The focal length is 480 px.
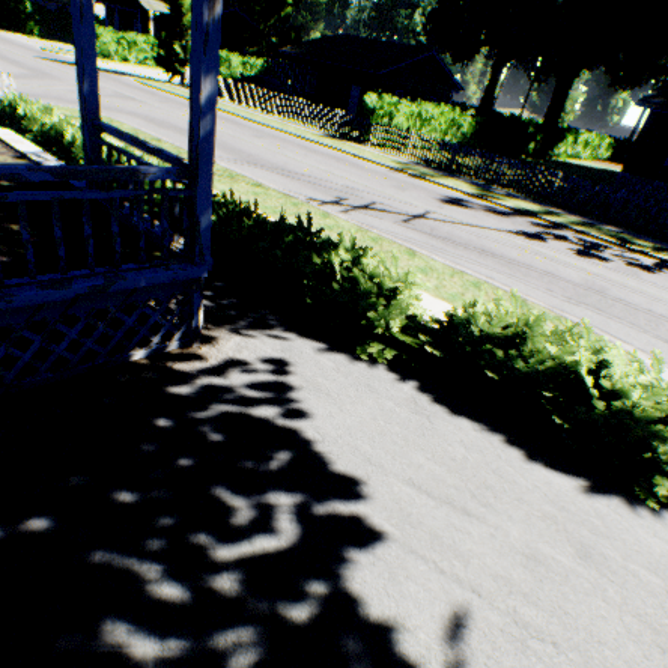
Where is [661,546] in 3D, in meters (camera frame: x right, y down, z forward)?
(3.09, 2.03, 4.42)

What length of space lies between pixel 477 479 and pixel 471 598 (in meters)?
1.42

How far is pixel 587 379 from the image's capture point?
18.0 feet

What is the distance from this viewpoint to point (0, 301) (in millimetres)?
4061

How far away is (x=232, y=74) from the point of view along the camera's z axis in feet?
182

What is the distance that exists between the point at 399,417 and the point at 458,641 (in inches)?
102

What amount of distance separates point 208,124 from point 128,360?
8.64 ft

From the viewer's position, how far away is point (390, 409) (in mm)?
5575

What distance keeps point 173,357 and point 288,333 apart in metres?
1.68

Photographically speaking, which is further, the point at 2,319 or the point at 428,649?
the point at 2,319

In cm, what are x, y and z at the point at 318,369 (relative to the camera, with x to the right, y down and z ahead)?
(-21, 47, 607)

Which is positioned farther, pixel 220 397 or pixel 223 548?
pixel 220 397

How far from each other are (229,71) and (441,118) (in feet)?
112

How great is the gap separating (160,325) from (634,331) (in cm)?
864

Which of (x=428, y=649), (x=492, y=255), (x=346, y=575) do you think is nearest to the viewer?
(x=428, y=649)

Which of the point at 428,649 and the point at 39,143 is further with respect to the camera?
the point at 39,143

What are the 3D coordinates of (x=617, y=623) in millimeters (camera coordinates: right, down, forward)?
(2214, 2268, 3574)

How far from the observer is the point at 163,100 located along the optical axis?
2788cm

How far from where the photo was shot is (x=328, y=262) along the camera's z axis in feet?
23.7

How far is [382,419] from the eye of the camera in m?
5.39

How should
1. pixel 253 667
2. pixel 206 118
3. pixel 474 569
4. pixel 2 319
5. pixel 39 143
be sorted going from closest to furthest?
pixel 253 667, pixel 474 569, pixel 2 319, pixel 206 118, pixel 39 143

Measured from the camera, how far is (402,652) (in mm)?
3055

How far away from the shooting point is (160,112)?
23419 millimetres
